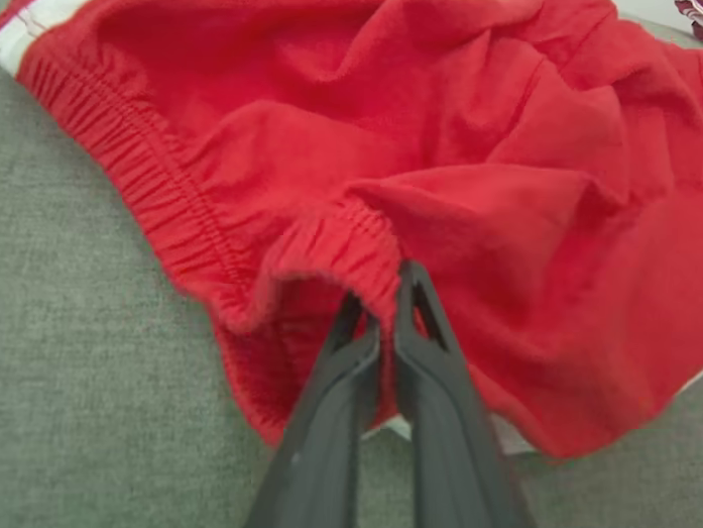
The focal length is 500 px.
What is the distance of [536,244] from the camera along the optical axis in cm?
12.0

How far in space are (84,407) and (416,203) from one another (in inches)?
3.28

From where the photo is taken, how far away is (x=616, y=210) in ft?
0.488

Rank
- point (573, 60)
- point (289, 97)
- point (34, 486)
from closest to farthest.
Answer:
point (34, 486) < point (289, 97) < point (573, 60)

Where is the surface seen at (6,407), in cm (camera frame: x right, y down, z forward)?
(-7.0, 2.9, 10.3)

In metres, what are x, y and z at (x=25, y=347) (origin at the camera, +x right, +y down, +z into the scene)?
(-0.071, 0.018, 0.110)

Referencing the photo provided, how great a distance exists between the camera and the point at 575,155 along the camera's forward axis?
0.145m

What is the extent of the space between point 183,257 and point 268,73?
6.5 cm

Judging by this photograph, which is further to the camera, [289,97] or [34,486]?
[289,97]

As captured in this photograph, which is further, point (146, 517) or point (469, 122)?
point (469, 122)

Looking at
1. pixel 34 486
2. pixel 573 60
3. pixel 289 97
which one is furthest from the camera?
pixel 573 60

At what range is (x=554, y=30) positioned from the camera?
0.609ft

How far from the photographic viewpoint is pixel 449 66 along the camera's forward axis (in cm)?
15.4

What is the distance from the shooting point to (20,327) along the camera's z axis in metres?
0.112

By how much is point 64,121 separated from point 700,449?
0.202 m

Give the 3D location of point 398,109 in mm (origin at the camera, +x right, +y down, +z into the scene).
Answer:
(15, -49, 154)

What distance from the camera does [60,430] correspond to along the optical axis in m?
0.103

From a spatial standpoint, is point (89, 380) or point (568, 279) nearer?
point (89, 380)

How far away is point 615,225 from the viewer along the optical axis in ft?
0.482

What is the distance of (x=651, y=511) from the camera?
127 mm

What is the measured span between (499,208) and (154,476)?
93 mm

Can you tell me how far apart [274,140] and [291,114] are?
0.011 meters

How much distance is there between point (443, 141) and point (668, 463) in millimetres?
112
